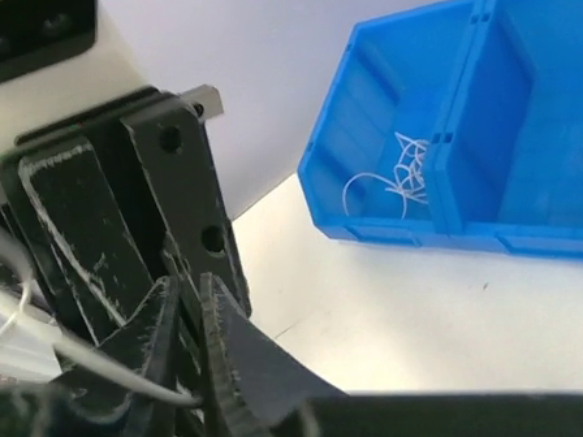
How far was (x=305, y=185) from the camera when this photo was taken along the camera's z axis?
60.4cm

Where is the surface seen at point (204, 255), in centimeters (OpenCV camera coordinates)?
(-2.8, 1.2, 17.6)

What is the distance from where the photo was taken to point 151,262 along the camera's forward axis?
172 millimetres

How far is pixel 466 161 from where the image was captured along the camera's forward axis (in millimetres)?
524

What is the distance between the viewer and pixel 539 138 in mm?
592

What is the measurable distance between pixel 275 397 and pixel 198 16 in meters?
0.647

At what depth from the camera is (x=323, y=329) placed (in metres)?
0.626

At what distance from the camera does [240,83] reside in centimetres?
73.2

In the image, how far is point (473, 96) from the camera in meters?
0.529

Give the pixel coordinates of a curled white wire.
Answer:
(397,168)

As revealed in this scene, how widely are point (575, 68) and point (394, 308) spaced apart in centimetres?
29.5

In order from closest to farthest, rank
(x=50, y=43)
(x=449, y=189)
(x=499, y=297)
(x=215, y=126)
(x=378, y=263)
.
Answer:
(x=50, y=43)
(x=449, y=189)
(x=499, y=297)
(x=378, y=263)
(x=215, y=126)

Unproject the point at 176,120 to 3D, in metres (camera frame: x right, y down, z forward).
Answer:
(-0.035, -0.030, 0.168)

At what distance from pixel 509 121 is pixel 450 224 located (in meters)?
0.137

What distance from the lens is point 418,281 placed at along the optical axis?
1.941 feet

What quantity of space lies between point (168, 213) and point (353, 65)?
1.697ft

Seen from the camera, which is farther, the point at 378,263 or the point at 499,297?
the point at 378,263

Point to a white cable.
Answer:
[70,349]

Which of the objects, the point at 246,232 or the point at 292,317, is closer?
the point at 292,317
